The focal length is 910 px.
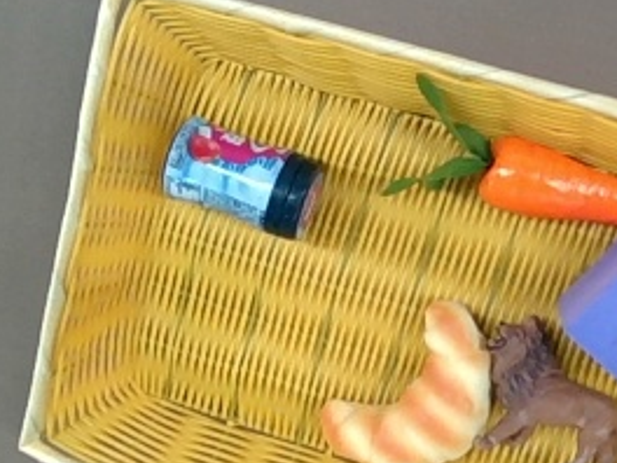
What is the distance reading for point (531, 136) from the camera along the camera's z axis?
19.10 inches

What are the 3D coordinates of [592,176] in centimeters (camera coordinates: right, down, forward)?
(15.3, -3.0, 47.4)

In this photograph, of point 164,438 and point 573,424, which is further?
point 164,438

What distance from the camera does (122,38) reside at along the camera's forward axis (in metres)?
0.501

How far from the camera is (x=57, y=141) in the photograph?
1.919ft

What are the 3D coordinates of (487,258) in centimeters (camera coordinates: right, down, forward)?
(10.5, 1.6, 52.2)

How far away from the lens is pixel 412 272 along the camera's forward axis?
53.5 centimetres

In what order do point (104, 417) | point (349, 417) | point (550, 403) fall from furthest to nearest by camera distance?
point (104, 417) → point (349, 417) → point (550, 403)

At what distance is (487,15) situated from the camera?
1.656 ft

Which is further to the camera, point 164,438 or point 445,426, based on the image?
point 164,438

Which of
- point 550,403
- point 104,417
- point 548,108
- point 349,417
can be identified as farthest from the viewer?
point 104,417

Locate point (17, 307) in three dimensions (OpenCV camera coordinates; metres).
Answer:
(-0.179, 0.048, 0.609)

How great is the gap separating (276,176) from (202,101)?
3.16 inches

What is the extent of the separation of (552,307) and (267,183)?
0.584ft

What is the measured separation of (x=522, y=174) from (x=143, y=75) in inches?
8.43

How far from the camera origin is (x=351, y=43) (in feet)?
1.505

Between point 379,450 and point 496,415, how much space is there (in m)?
0.071

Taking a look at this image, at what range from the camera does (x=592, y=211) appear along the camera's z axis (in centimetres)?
47.9

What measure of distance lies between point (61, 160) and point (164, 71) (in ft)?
0.327

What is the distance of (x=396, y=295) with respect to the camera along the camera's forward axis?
540 millimetres

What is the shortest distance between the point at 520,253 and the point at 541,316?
0.040 metres

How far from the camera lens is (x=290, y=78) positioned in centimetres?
53.0
